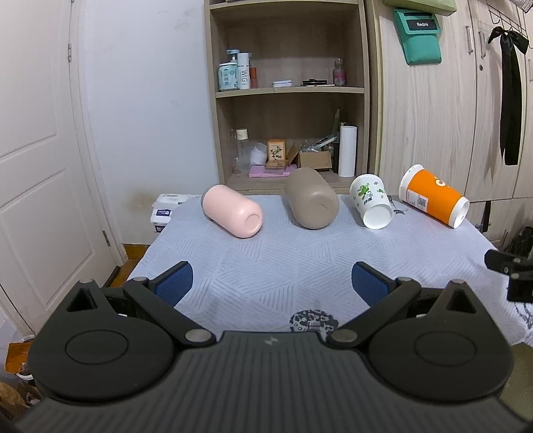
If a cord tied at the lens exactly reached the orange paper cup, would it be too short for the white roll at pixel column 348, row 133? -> yes
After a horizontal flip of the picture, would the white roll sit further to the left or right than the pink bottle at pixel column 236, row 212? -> left
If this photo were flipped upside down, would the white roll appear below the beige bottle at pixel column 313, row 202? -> yes
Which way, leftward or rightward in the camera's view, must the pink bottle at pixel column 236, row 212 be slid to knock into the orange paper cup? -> rightward
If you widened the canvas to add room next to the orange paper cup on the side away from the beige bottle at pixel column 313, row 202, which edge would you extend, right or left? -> right
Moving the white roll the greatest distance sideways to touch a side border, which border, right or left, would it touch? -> left
